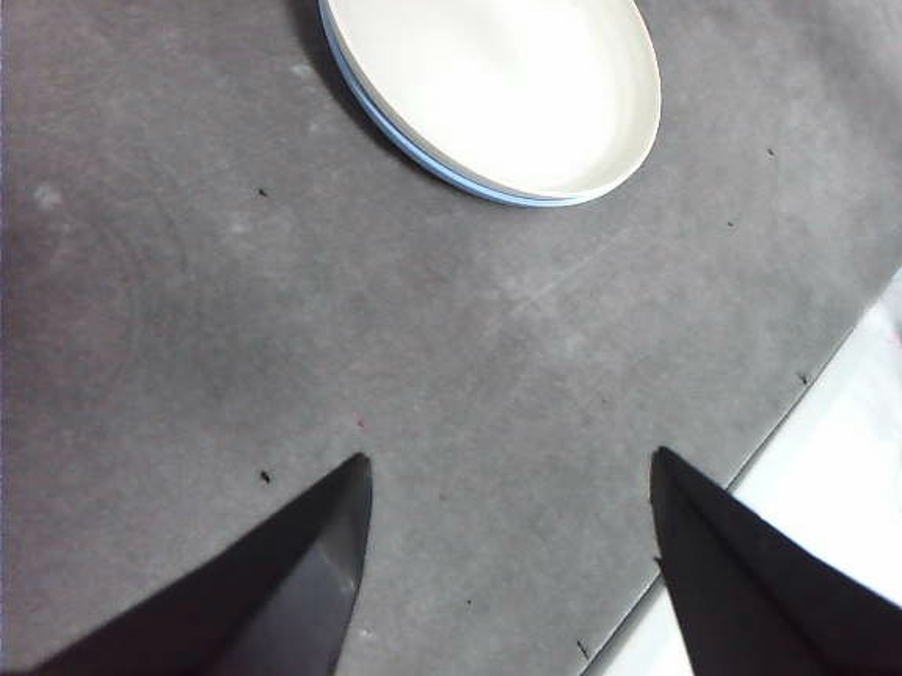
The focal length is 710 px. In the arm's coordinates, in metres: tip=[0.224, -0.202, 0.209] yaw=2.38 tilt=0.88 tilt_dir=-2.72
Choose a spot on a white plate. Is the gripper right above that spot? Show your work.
White plate: at (496, 39)
Going straight down, the gripper lands at: (313, 564)
Error right in the image ~ 0.066 m
Error up in the image ~ 0.281 m
Image right, in the arm's axes = (cos(yaw), sin(yaw)) = (cos(2.38), sin(2.38)) = (-0.724, 0.690)
Image up, in the arm's axes = (-sin(yaw), cos(yaw)) = (-0.690, -0.724)
Move = error right * image right + error up * image up = 0.066 * (-0.724, 0.690) + 0.281 * (-0.690, -0.724) = (-0.242, -0.158) m
New position = tip + move = (0.224, -0.202) + (-0.242, -0.158) = (-0.018, -0.360) m
Distance to move = sqrt((-0.242)**2 + (-0.158)**2) = 0.289 m
Lined up (within 0.02 m)? 0.289 >= 0.02, so no
